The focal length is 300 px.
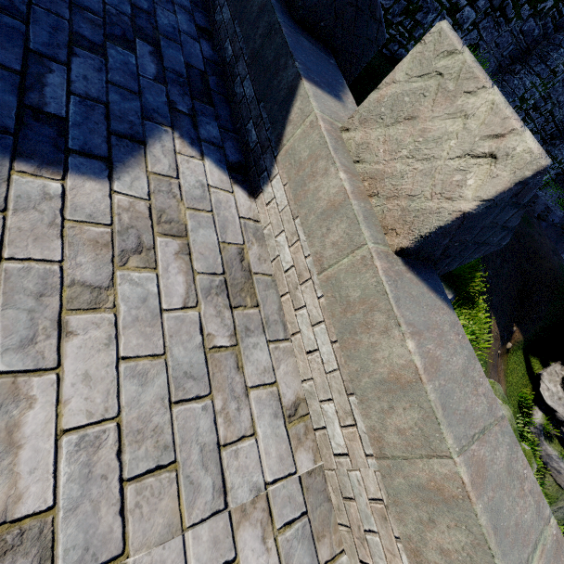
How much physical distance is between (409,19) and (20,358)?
11.4 meters

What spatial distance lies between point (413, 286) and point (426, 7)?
1004 cm

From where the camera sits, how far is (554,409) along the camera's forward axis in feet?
45.9

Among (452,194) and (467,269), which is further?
(467,269)

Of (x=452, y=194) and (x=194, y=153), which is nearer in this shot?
(x=452, y=194)

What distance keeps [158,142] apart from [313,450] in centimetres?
296

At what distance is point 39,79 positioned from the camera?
2268 millimetres

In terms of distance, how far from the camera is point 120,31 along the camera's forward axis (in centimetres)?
308

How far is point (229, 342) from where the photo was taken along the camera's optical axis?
2.29 metres

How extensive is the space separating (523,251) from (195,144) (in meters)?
17.1

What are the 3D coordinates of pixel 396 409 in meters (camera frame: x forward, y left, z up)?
(1.87, -0.72, -0.80)

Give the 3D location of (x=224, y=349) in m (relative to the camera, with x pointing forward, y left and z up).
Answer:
(2.26, 0.44, -0.51)

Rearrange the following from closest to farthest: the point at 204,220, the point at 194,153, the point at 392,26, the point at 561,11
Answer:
1. the point at 204,220
2. the point at 194,153
3. the point at 392,26
4. the point at 561,11

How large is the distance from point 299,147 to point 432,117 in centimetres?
109

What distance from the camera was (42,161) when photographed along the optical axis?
202cm

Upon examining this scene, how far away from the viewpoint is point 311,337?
248cm

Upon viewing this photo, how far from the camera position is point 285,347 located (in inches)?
102

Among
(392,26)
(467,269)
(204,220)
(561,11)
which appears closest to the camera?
(204,220)

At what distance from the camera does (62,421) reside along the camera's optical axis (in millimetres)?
1526

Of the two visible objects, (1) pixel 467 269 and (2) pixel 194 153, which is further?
(1) pixel 467 269

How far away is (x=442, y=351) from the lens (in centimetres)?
205

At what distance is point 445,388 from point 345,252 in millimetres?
1096

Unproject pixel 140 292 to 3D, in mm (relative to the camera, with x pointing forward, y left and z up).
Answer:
(2026, 966, -71)
